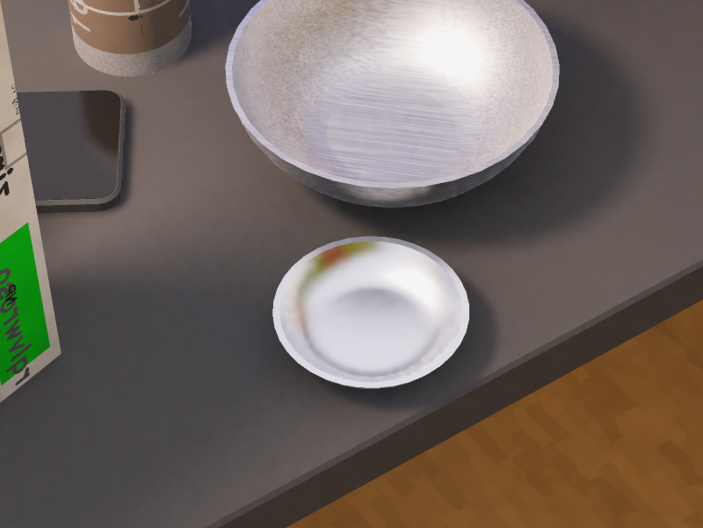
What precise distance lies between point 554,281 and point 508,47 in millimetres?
127

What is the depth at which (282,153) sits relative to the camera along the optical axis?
37.93 inches

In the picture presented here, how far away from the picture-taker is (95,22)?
1.042m

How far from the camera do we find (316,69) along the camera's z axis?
1050 mm

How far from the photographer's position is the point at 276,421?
3.039ft

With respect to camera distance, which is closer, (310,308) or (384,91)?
(310,308)

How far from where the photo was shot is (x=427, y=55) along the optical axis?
3.469 ft

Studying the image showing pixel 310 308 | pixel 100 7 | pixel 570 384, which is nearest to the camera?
pixel 310 308

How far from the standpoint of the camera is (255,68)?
3.362ft

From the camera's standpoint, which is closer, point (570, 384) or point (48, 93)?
point (48, 93)

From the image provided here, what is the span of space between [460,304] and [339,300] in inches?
2.17

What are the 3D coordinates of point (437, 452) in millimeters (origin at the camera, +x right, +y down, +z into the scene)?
(68, 149, 1723)

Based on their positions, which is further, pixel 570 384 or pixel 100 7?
pixel 570 384

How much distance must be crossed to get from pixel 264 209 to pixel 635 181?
173 mm

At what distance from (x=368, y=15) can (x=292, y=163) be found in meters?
0.129

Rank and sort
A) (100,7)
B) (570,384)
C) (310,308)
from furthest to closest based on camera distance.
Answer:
(570,384), (100,7), (310,308)

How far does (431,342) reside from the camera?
948mm

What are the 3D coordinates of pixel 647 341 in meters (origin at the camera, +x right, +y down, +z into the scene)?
(0.243, 0.063, 1.796)

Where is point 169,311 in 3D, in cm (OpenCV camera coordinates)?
(-8.1, 2.1, 96.7)

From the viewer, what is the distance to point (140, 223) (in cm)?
100.1

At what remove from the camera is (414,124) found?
1036 millimetres

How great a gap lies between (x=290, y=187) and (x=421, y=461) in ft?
2.405

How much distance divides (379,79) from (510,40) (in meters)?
0.067
